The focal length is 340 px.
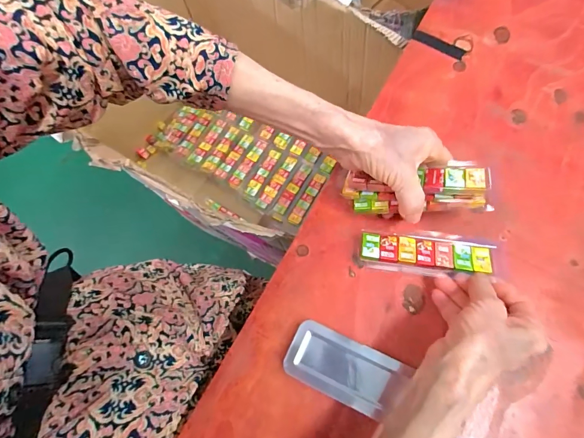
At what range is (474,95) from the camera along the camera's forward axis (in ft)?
1.249

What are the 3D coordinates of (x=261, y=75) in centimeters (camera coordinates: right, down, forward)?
(-2.4, -11.5, 27.3)

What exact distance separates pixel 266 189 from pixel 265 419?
50.8 centimetres

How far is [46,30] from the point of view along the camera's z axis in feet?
0.782

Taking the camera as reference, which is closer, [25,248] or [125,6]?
[125,6]

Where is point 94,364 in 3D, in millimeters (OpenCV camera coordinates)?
(-158, 117, 285)

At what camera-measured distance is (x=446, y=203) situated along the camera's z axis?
0.982ft

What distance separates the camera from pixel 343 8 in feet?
1.758

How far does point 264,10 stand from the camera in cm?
65.5

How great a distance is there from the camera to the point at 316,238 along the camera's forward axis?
0.337 m

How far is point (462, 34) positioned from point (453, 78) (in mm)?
71

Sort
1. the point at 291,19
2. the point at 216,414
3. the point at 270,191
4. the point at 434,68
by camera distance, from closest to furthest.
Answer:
the point at 216,414 → the point at 434,68 → the point at 291,19 → the point at 270,191

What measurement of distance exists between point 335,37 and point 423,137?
40.0 cm

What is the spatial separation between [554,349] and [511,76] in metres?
0.305

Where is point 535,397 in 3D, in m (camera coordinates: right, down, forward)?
(0.205, 0.150, 0.265)

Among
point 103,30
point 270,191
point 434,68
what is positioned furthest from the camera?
point 270,191

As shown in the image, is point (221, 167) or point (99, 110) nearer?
point (99, 110)

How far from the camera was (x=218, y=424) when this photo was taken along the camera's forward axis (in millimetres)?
290

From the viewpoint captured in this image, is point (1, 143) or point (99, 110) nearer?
point (1, 143)

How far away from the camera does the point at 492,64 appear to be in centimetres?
39.0

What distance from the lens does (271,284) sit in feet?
1.070

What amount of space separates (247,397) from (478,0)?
549mm

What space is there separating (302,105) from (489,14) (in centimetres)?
34.0
